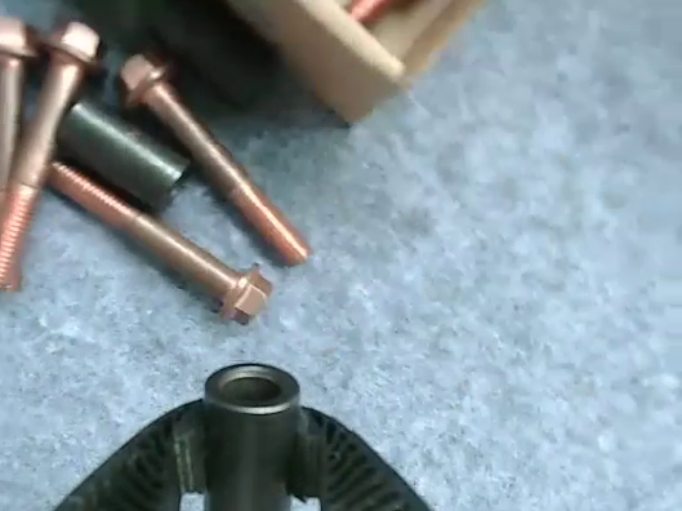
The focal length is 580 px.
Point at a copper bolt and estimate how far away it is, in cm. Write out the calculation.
Location: (145, 74)
Edges: (124, 64), (306, 242)
Apparent span = sqrt((306 - 124)^2 + (242 - 64)^2) = 255 px
Physical span ≈ 7.0 cm
Depth = focal length * physical span / apparent span = 580 * 7.0 / 255 = 15.9 cm
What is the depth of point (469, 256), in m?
0.185
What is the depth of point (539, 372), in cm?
19.0
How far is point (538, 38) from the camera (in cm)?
17.7
